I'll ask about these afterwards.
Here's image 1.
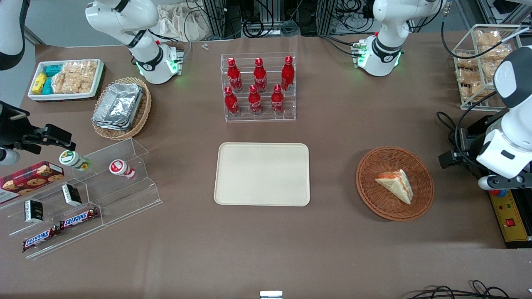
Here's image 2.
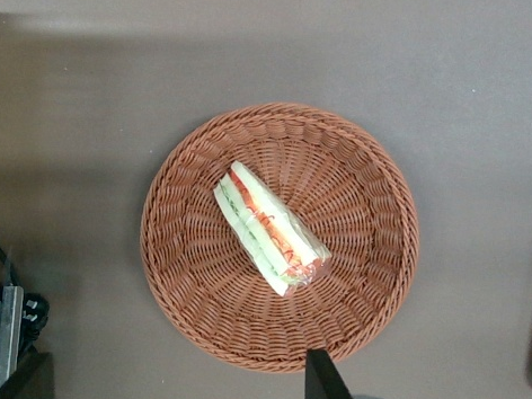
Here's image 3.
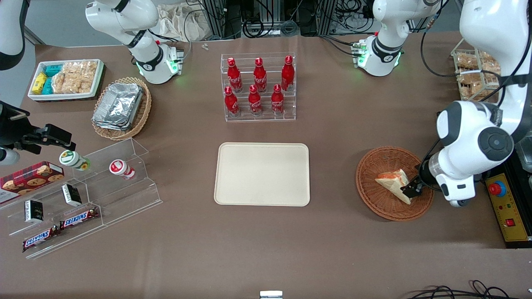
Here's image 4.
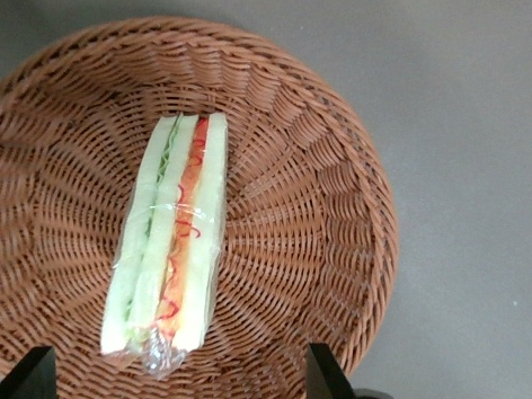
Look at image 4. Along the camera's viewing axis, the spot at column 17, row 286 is twelve inches out.
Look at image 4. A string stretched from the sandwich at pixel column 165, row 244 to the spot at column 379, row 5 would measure nine inches.
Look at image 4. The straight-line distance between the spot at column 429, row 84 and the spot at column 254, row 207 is six inches.
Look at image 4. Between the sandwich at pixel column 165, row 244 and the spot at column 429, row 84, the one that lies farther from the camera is the spot at column 429, row 84.
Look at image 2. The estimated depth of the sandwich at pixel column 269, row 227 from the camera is sixteen inches.
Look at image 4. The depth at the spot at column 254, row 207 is twelve inches.
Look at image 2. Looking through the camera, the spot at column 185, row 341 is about twenty-one inches away.
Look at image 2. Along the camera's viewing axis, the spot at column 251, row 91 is nineteen inches out.
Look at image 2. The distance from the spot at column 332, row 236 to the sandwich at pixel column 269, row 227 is five inches.
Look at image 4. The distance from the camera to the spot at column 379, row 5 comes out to twelve inches.
